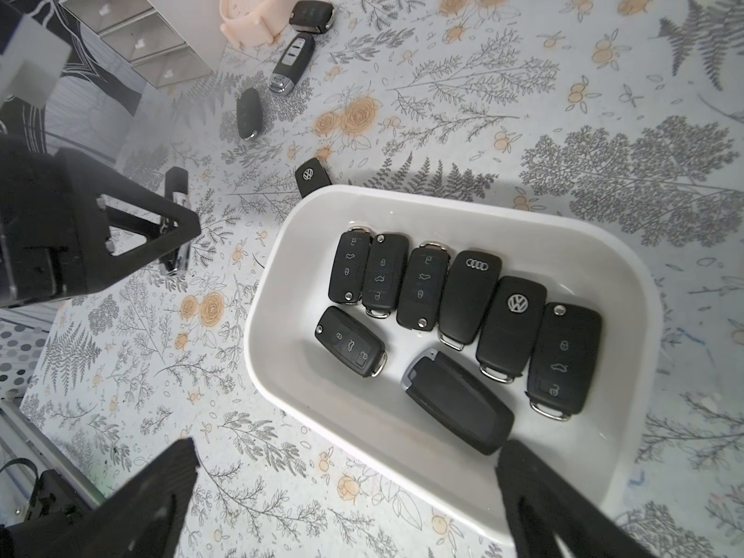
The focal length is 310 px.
Sliding the black car key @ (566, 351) over to the shallow white rectangular storage box @ (556, 250) would move it in the image in this vertical direction: up.
Looking at the black car key, you'd find the gripper off to the left in this shot.
To reach the horizontal middle of the picture, the shallow white rectangular storage box @ (556, 250) must slide left.
